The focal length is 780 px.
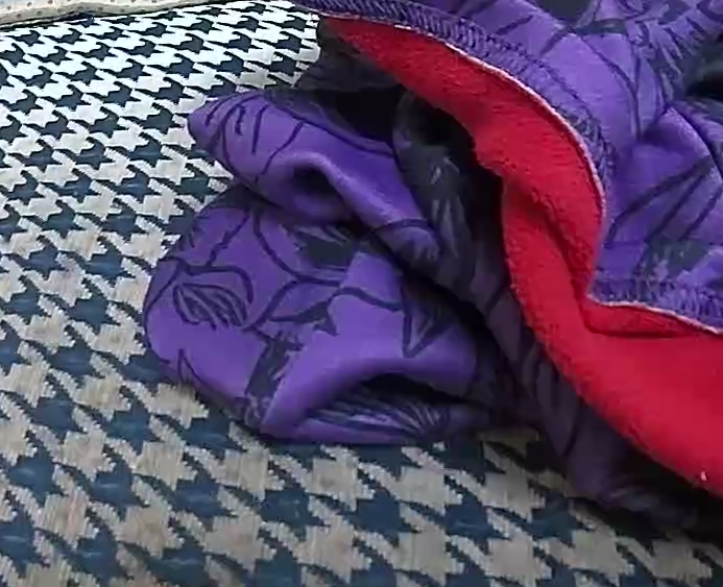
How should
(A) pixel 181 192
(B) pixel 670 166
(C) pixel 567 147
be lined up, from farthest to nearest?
1. (A) pixel 181 192
2. (B) pixel 670 166
3. (C) pixel 567 147

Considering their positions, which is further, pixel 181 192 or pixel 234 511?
pixel 181 192

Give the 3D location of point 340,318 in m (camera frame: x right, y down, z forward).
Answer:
(-0.005, 0.006, 0.196)

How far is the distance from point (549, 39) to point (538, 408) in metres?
0.09

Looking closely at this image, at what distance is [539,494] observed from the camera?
0.20 meters

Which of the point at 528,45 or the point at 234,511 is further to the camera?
the point at 234,511

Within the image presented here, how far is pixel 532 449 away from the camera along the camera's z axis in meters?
0.21

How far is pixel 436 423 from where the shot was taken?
0.693ft

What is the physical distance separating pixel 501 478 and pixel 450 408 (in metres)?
0.02

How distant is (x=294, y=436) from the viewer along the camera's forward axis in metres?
0.21

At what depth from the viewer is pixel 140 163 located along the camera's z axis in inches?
11.88

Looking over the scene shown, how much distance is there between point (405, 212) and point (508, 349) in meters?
0.04

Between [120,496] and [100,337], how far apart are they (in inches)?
2.40

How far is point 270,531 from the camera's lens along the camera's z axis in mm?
194

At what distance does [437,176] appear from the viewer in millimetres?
189

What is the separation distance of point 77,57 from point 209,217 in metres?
0.19

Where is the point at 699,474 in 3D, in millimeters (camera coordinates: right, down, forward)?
(70, 34, 145)

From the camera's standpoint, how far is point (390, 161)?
0.667 ft

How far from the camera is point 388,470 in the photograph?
0.21 m

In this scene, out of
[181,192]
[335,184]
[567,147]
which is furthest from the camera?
[181,192]

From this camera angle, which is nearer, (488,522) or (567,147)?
(567,147)

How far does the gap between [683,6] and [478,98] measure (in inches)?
2.44

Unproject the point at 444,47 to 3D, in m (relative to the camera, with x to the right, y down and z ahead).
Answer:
(0.020, -0.058, 0.175)
